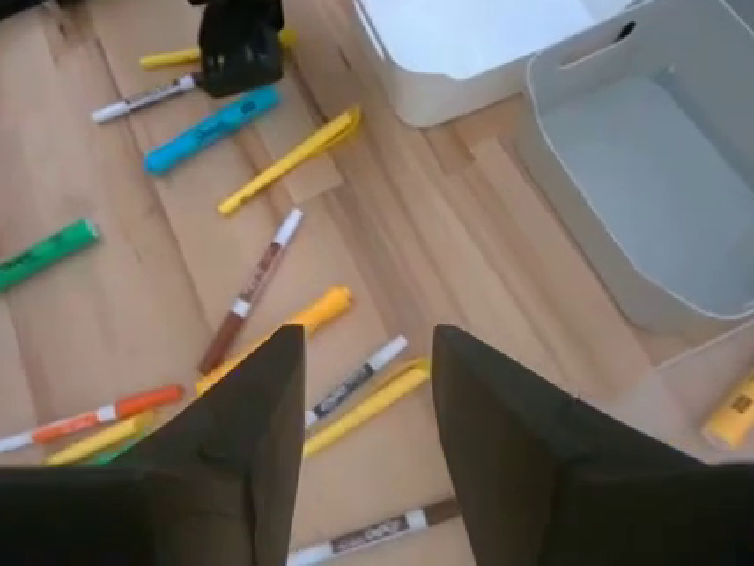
(1) Would lifting the grey translucent bin near column 714, row 186 straight up in the picture leave it on the right side of the image?
Solution: yes
(2) Sweeping your gaze from the left side of the picture, which of the yellow marker near column 730, row 425 or the yellow highlighter near column 330, row 307 would you notice earlier?
Solution: the yellow highlighter
(3) In a left-right flipped copy of this picture, which side would the yellow marker near column 730, row 425 be on relative to the yellow highlighter near column 330, row 307, left or right?
Solution: left
